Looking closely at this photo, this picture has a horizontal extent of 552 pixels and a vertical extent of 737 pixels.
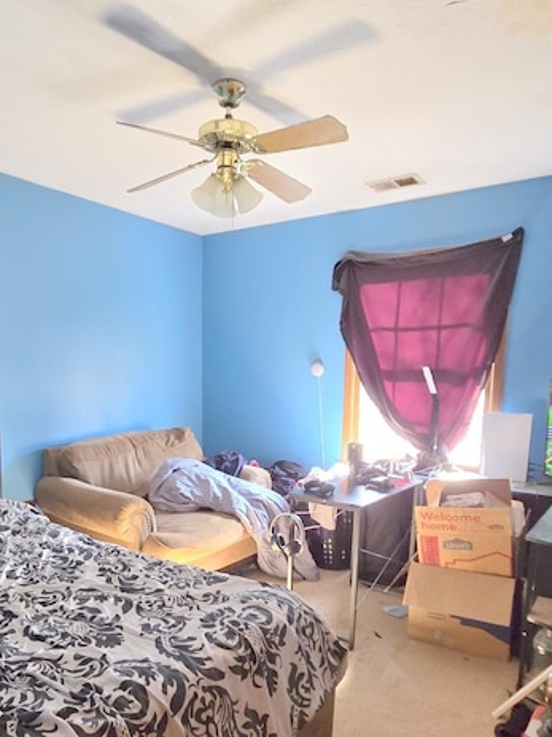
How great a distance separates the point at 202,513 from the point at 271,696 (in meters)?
1.98

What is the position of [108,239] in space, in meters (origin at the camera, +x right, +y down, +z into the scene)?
(-1.20, -0.87, 3.99)

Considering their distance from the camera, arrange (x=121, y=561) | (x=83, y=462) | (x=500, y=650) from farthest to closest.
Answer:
(x=83, y=462) > (x=500, y=650) > (x=121, y=561)

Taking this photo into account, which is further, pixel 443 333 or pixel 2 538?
pixel 443 333

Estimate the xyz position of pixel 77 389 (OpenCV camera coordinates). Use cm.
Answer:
(-138, 16, 372)

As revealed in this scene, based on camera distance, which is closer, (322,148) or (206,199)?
(206,199)

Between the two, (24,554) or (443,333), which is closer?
(24,554)

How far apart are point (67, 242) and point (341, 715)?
317 centimetres

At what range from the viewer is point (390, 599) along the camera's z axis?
3396mm

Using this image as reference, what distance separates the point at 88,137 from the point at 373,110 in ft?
4.43

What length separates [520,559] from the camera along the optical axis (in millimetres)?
2708

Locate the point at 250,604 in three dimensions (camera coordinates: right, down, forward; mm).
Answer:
(-89, 791, 1753)

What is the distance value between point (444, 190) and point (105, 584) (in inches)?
127

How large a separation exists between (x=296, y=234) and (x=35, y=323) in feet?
6.86

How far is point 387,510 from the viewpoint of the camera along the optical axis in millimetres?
3786

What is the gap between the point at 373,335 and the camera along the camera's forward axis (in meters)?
4.15

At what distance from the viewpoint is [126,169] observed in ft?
10.9

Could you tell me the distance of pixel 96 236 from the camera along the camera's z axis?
3893 millimetres

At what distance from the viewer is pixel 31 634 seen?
1.48 m

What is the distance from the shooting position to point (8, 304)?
3.25 meters

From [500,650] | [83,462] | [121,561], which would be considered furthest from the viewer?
[83,462]

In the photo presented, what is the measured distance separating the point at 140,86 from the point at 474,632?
2.88m

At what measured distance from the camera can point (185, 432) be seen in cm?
441
